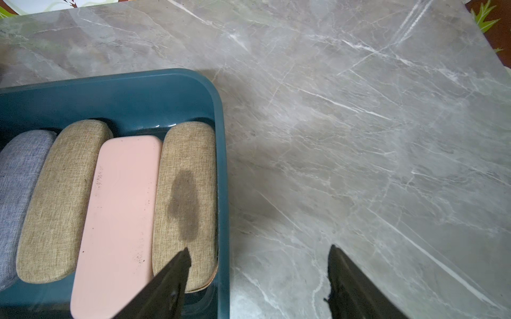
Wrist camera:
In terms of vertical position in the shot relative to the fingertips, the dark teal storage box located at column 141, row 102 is further up.
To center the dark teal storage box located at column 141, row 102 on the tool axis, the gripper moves 13 cm left and 5 cm up.
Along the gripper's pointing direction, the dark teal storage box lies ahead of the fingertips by 15 cm.
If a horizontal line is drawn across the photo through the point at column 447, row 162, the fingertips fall below it.
